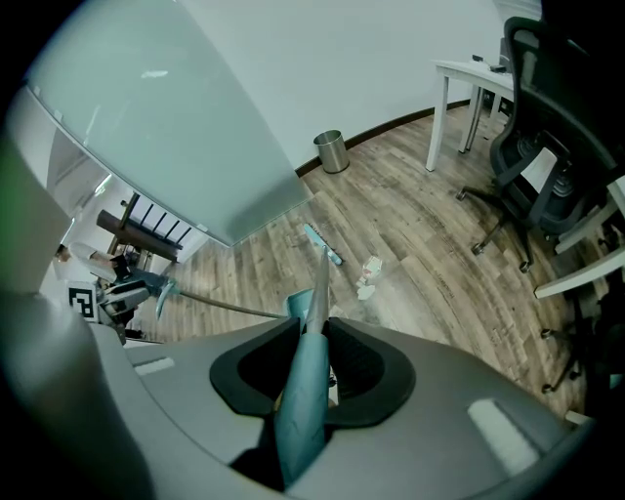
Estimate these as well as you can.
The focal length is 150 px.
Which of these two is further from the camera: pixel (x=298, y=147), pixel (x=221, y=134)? Pixel (x=298, y=147).
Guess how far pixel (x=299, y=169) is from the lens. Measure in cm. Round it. Approximately 128 cm.
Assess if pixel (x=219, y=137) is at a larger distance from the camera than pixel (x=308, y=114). No.
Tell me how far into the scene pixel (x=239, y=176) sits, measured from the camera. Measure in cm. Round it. Approximately 83 cm.
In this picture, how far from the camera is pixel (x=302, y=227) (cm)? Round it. Approximately 108 cm.
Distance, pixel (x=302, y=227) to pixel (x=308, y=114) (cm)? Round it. Approximately 90 cm.
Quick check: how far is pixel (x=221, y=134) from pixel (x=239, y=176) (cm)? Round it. Approximately 28 cm.
